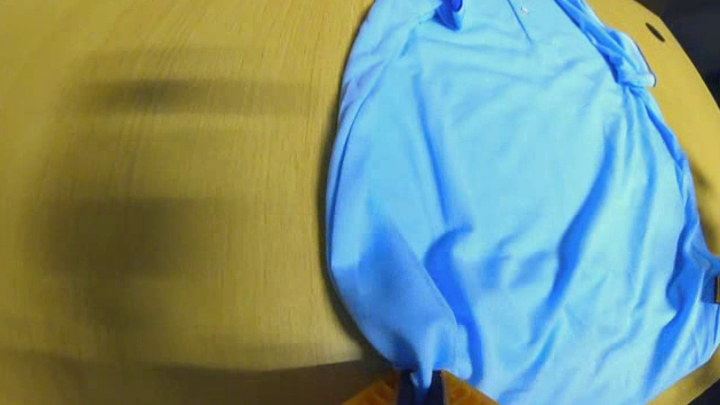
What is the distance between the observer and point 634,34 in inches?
14.51

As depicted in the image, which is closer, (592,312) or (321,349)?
(321,349)

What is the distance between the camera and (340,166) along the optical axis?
0.563 ft

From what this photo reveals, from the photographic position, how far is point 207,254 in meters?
0.148

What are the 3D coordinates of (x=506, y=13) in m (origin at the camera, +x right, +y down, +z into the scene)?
(0.127, -0.203, 0.278)

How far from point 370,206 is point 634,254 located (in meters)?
0.197

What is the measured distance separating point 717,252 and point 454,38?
1.244 ft

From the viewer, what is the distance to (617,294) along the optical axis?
0.191 meters

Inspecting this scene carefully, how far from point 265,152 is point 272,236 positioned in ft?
0.151

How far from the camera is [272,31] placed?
0.202 metres

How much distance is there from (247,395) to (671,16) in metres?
0.979

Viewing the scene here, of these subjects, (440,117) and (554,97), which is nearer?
(440,117)

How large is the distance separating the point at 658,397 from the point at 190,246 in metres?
0.346

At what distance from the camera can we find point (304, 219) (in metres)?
0.165

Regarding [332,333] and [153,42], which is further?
[153,42]

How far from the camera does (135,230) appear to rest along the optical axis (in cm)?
14.3

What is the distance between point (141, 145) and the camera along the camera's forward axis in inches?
6.18

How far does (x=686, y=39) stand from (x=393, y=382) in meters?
0.979

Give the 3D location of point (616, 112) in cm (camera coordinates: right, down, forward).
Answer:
(22.7, -9.7, 26.3)

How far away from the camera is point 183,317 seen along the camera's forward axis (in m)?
0.136

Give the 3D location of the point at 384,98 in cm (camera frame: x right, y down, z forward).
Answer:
(1.2, -6.5, 19.6)
